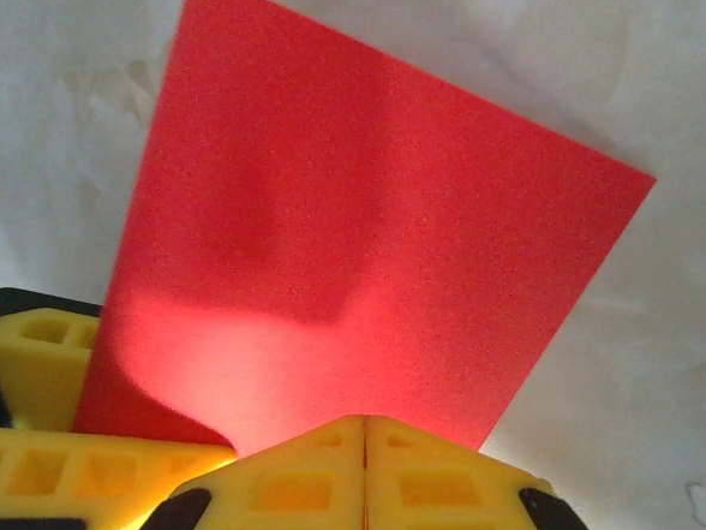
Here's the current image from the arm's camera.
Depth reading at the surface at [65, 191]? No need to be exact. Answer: about 175 mm
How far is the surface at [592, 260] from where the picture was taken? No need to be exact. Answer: about 85 mm
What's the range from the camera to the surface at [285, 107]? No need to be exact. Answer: about 83 mm
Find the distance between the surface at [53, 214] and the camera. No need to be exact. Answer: about 182 mm
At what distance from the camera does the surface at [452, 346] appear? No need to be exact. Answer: about 97 mm
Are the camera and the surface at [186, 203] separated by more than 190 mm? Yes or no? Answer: no
